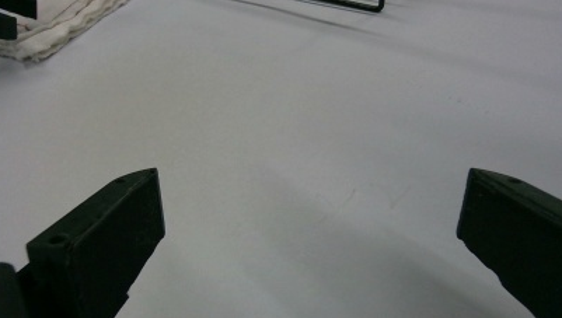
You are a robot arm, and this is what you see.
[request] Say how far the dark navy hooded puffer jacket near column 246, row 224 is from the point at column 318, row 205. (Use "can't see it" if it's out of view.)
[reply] can't see it
[request] The point at column 356, row 189 and the point at column 132, row 168: which of them is farther from the lens?
[reply] The point at column 132, row 168.
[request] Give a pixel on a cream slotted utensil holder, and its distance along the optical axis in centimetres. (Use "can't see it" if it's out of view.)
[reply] can't see it
